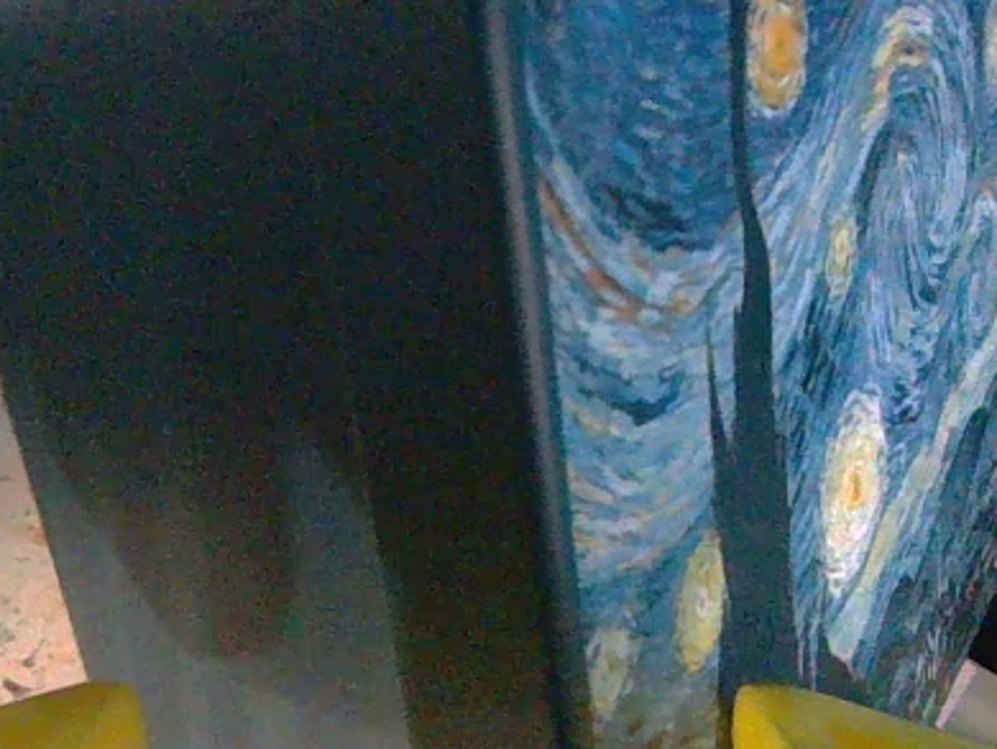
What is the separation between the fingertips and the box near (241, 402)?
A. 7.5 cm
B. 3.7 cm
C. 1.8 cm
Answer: B. 3.7 cm
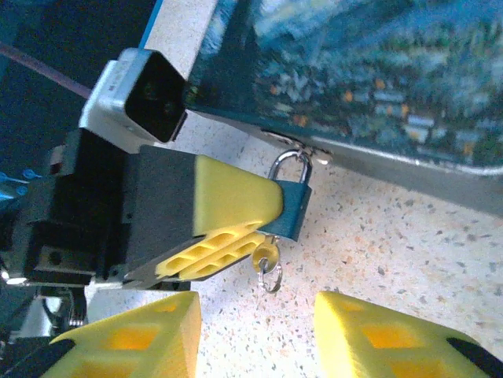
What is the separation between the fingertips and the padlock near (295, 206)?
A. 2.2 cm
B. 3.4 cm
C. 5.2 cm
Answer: C. 5.2 cm
